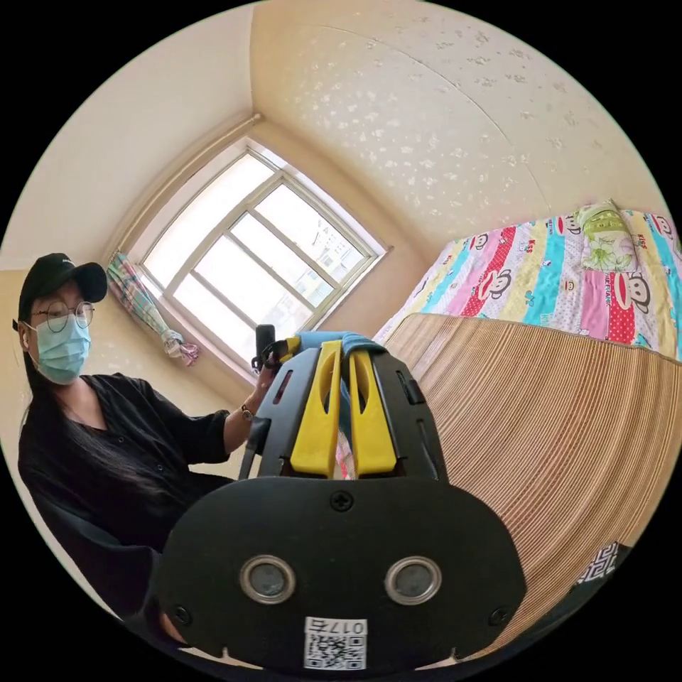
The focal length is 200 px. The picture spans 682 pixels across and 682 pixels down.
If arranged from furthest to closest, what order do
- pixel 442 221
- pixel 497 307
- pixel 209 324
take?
pixel 209 324, pixel 442 221, pixel 497 307

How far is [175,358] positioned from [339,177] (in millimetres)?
2283

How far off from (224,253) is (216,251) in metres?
0.09

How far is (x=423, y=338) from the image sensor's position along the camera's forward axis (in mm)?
938

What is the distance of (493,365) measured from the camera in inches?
21.23

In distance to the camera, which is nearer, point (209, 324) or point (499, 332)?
point (499, 332)

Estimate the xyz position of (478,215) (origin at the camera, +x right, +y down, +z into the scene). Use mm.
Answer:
(890, -875, 938)

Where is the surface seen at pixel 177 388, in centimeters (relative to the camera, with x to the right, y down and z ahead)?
(-138.0, 32.7, 131.8)

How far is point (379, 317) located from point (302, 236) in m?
1.08

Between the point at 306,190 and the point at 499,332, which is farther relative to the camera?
the point at 306,190

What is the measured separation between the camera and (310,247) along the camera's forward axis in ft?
5.80

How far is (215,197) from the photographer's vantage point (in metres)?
1.43

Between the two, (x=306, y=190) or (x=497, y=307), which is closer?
(x=497, y=307)

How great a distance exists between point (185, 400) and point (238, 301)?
1.00 metres

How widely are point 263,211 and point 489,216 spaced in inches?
75.63

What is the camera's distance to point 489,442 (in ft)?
1.35

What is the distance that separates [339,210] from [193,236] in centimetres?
147.6

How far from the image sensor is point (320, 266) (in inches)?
70.85

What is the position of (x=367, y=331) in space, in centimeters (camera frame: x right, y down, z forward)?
(23.0, -16.6, 176.8)

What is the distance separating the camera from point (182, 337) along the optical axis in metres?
1.43

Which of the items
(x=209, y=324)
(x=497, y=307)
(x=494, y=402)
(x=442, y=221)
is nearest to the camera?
(x=494, y=402)

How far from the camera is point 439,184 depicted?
0.96m

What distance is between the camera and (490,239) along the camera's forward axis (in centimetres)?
91.8
